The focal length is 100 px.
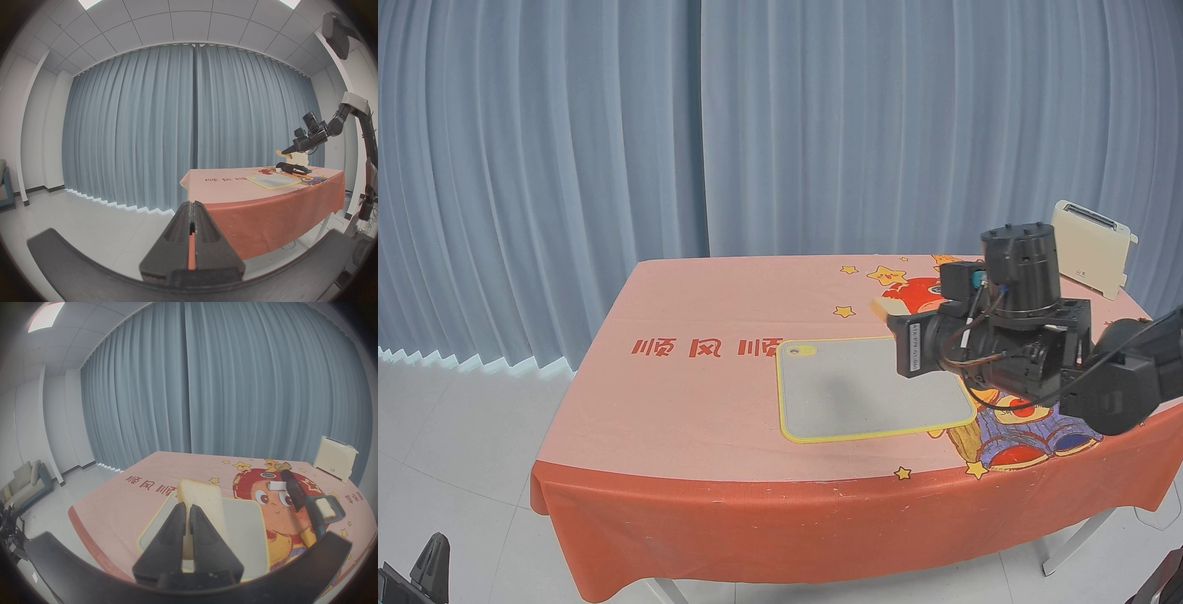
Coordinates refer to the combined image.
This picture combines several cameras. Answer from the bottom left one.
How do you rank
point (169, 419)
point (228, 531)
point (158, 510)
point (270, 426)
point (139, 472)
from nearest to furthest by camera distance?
point (228, 531), point (158, 510), point (139, 472), point (270, 426), point (169, 419)

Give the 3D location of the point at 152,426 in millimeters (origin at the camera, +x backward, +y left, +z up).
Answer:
(-1270, 479, 354)

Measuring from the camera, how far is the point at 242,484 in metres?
0.317

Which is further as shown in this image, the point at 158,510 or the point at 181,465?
the point at 181,465

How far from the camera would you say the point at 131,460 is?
163.4 cm

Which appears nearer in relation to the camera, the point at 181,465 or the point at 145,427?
the point at 181,465

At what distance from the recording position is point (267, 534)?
146 millimetres

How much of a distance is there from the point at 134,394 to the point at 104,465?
6.915 ft

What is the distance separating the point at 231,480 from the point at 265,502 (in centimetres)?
13.6

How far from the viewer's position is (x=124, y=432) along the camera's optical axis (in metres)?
1.463

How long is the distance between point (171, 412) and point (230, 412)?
1.978 feet

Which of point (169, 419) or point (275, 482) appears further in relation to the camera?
point (169, 419)

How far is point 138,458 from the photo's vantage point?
155.1 centimetres

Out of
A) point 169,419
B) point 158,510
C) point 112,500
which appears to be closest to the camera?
point 158,510

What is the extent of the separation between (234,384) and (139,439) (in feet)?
4.489

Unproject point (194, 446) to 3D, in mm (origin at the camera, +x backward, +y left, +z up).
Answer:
(-1081, -57, 72)

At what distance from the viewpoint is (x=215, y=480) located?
34.7cm

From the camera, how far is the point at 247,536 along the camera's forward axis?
152 mm

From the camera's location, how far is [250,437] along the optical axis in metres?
0.879

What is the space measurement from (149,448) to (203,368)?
1.173 m

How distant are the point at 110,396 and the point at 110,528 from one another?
1925 mm

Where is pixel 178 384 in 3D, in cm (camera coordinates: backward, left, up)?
(-90.4, 10.5, 68.7)

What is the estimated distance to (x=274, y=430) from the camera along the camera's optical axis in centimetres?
76.6
